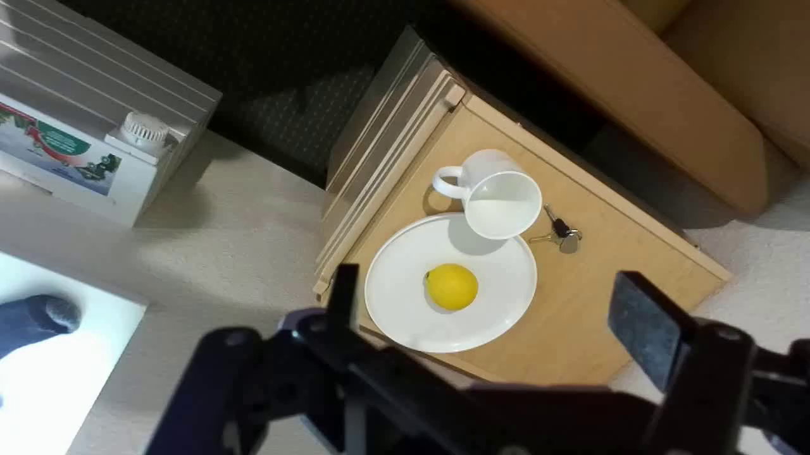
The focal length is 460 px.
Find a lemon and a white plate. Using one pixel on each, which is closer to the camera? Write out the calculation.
Lemon: at (451, 286), depth: about 66.1 cm
White plate: at (405, 313), depth: about 74.6 cm
Depths: 66.1 < 74.6
Closer to the camera: lemon
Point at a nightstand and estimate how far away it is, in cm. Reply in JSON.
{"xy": [586, 310], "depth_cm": 78.3}
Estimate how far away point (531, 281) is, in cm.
72.2
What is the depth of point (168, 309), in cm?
75.6
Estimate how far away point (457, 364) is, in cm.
82.8
